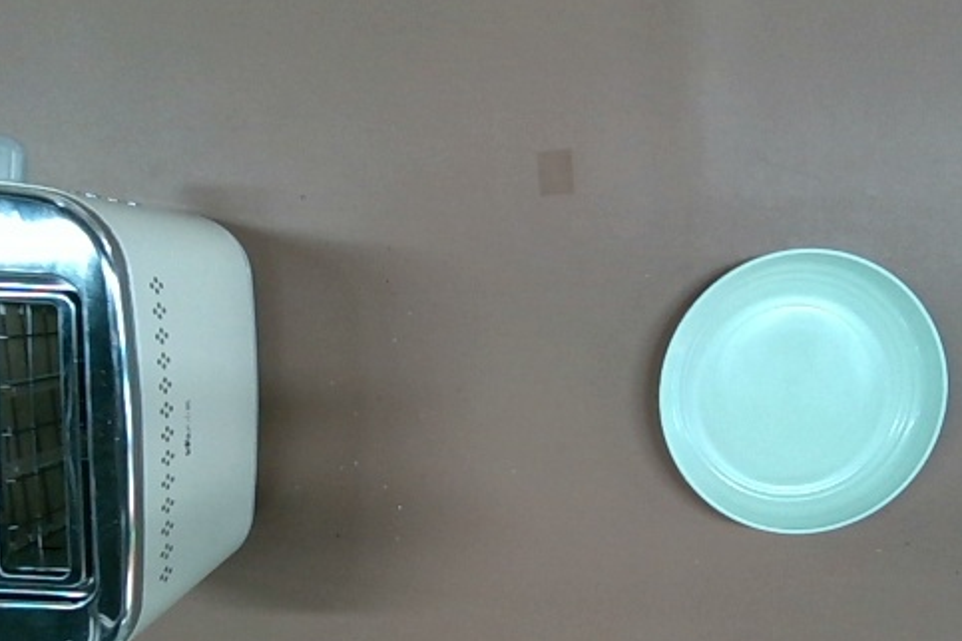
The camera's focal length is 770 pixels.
Out of the green plate and the toaster, which is closer in?
The toaster.

is the green plate over 10 inches wide
No.

